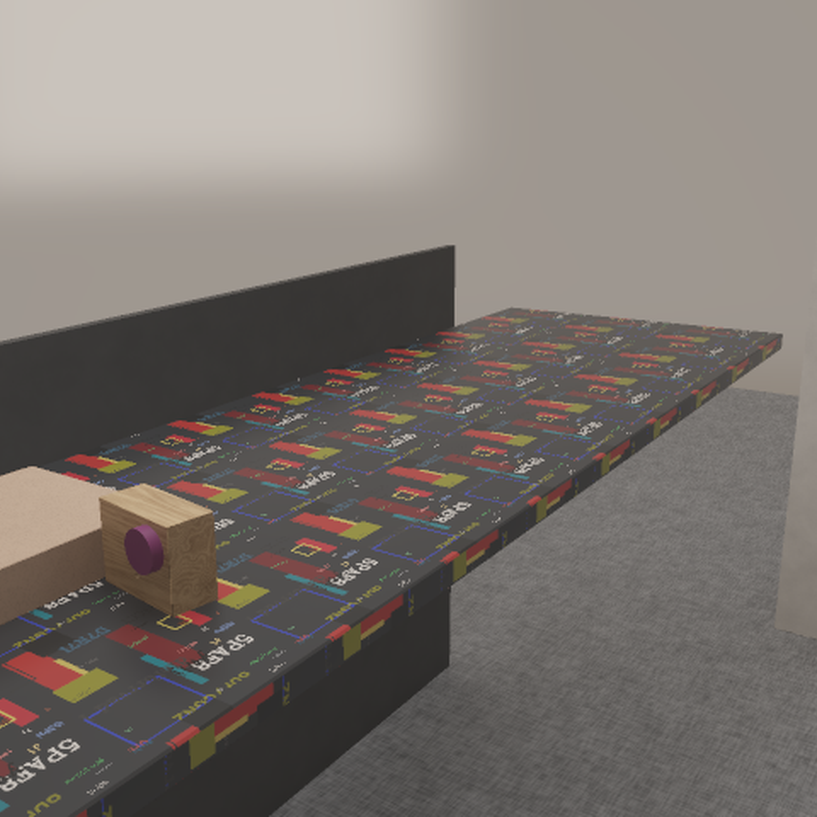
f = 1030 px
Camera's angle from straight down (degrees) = 74 degrees
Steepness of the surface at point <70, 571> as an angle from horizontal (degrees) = 90 degrees
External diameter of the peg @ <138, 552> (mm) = 40 millimeters
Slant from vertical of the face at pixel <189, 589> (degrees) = 0 degrees
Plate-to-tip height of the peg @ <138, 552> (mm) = 12 millimeters
